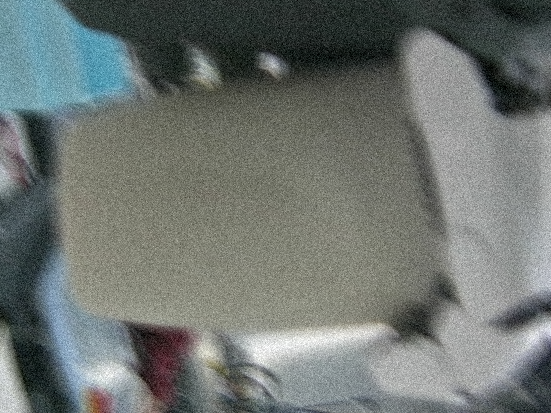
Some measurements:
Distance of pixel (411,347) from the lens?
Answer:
4.1 in from the camera.
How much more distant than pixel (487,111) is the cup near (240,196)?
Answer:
By about 1.3 in.
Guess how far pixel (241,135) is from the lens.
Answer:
About 4.2 in.
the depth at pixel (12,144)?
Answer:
30.4 in or so.
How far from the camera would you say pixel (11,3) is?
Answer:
Looks like 16.4 in.
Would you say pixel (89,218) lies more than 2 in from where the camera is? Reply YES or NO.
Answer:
YES
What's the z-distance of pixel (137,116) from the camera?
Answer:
Depth: 4.6 in.
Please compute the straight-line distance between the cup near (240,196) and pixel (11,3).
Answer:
Estimated: 15.7 in.
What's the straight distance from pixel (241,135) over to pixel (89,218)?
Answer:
Looks like 1.4 in.
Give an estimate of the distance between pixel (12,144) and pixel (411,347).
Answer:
Roughly 30.9 in in a straight line.
